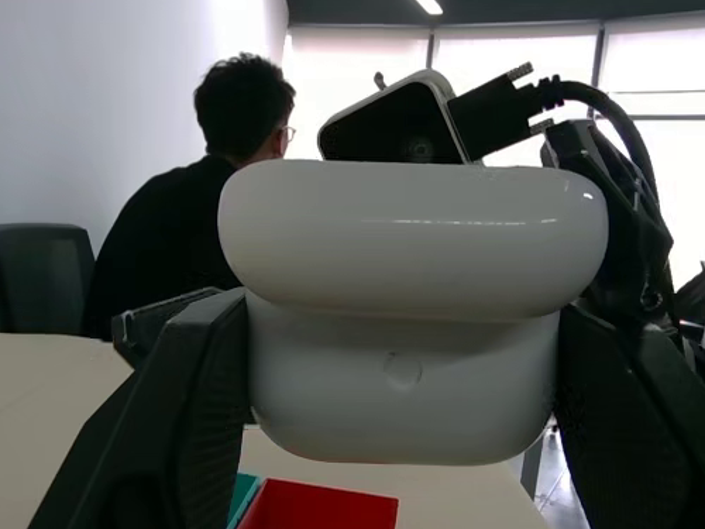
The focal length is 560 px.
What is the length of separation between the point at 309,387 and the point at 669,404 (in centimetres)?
4.9

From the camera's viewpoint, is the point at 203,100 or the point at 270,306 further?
the point at 203,100

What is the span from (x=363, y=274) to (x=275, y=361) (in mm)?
23

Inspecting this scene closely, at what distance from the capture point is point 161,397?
0.066 m

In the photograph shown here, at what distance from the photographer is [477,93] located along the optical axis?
7.36 inches

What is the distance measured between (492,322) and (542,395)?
1.5 centimetres

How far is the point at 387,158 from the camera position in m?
0.192

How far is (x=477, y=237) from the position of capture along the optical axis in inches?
2.82

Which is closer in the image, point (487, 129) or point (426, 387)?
point (426, 387)

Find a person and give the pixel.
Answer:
(199, 236)

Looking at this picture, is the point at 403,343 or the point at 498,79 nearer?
the point at 403,343

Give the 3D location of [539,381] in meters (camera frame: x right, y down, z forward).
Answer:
(0.028, 0.018, 0.084)

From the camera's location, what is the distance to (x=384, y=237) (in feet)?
0.237

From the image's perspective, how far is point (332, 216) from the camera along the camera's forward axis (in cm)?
7.4

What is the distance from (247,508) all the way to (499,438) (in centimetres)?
28.2

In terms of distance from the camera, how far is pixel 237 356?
8.4cm

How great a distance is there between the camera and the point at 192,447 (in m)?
0.064

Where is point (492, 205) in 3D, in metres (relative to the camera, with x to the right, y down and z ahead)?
(0.019, -0.008, 0.074)
